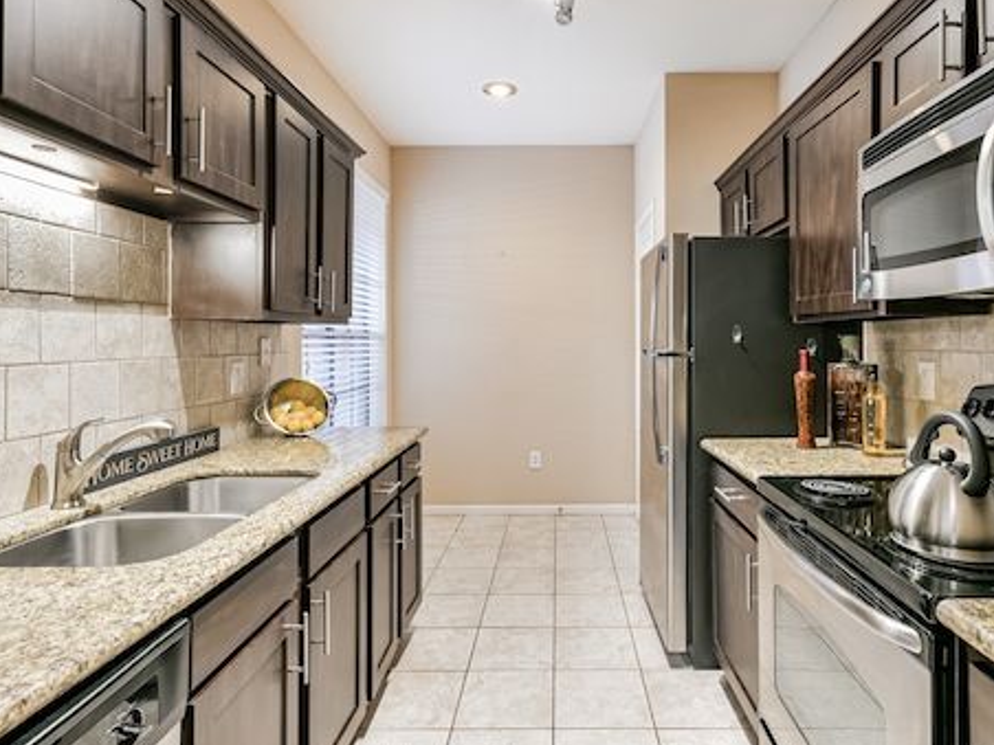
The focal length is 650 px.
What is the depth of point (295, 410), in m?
2.686
